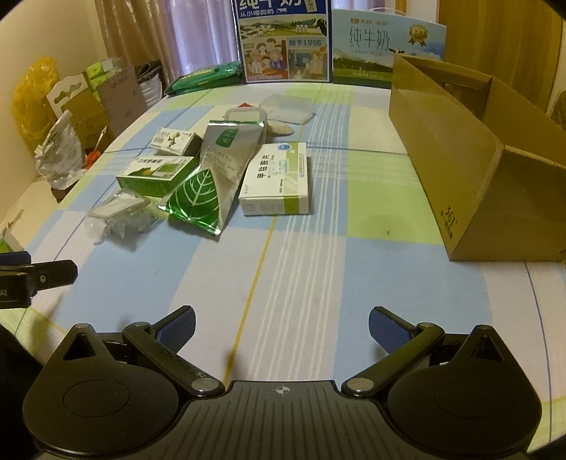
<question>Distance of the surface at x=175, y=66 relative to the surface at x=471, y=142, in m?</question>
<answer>1.751 m.</answer>
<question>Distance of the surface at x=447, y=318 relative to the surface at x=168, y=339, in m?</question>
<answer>0.210 m.</answer>
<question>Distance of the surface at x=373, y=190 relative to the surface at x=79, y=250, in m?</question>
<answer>0.381 m.</answer>
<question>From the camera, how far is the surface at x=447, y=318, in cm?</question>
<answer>18.9 cm.</answer>
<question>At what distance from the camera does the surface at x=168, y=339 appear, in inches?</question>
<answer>3.8 in.</answer>
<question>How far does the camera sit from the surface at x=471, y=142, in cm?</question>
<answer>16.7 cm.</answer>
